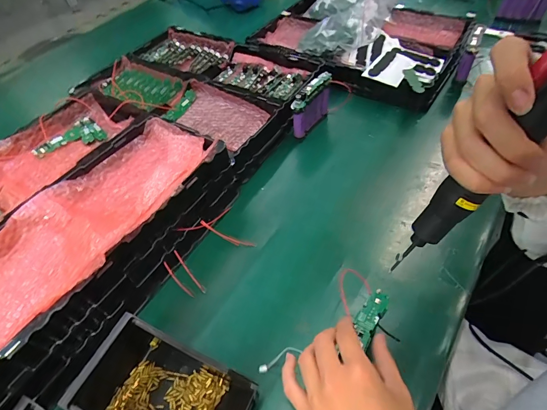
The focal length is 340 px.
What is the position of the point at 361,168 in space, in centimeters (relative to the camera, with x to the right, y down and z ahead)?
(16.0, -6.6, 61.5)

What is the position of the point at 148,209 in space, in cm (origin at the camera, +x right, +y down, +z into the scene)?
(-16.1, 0.6, 43.7)

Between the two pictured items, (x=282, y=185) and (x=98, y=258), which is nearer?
(x=98, y=258)

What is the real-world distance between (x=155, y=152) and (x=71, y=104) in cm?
20.0

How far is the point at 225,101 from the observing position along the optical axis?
68.5 centimetres

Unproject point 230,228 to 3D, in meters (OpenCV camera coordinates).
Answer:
(-0.067, 0.037, 0.528)

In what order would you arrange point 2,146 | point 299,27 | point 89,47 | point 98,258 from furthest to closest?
1. point 89,47
2. point 299,27
3. point 2,146
4. point 98,258

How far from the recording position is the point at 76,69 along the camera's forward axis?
4.325 ft

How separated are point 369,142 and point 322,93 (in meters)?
0.126

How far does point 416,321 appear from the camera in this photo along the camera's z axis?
440 mm

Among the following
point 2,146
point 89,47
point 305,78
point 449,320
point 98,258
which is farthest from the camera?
point 89,47

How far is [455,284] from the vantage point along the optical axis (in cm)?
44.4

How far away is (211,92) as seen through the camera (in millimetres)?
701

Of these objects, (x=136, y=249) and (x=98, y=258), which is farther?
(x=136, y=249)

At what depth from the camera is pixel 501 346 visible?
1.734 feet

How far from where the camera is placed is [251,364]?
1.364 feet

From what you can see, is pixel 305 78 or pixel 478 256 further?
pixel 305 78

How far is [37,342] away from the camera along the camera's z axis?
358 mm

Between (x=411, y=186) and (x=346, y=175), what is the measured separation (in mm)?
112

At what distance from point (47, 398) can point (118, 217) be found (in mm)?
222

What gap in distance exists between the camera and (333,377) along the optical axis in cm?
27.8

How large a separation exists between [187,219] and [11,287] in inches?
8.95

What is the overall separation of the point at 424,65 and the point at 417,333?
0.495 m
